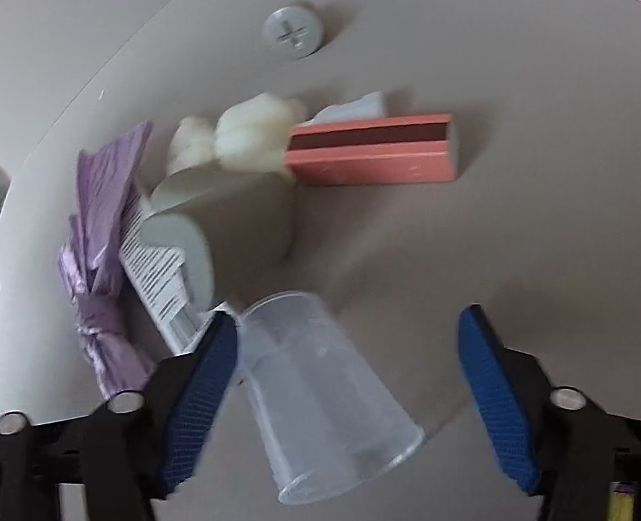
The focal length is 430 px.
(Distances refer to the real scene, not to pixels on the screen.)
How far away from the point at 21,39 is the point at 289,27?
0.300 metres

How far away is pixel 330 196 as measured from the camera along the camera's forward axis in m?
0.172

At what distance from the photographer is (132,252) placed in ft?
0.563

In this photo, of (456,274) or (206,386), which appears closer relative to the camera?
(206,386)

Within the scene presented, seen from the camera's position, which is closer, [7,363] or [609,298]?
[609,298]

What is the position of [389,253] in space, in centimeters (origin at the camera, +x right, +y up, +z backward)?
(2.5, 0.2, -15.1)

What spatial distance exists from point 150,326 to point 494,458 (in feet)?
0.494

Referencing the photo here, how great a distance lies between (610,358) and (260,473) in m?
0.122

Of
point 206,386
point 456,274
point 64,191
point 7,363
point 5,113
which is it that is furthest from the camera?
point 5,113

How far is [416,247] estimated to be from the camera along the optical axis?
0.148m

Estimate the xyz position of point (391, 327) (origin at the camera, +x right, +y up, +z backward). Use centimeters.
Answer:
(2.4, -2.3, -14.0)

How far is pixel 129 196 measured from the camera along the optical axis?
0.187 meters

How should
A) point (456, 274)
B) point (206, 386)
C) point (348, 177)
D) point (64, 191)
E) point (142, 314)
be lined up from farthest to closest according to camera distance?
point (64, 191) → point (142, 314) → point (348, 177) → point (456, 274) → point (206, 386)

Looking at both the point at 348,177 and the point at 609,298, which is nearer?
the point at 609,298

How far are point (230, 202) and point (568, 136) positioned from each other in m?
0.126

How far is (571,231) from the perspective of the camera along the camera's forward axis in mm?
125

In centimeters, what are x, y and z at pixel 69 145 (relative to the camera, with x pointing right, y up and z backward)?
(-22.4, 9.4, -31.8)

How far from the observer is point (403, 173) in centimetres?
15.3

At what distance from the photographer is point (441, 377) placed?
0.127 m

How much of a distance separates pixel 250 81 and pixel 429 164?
0.139 m

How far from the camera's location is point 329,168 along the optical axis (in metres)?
0.160

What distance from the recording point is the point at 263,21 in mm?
261

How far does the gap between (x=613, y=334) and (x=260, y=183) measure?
130mm
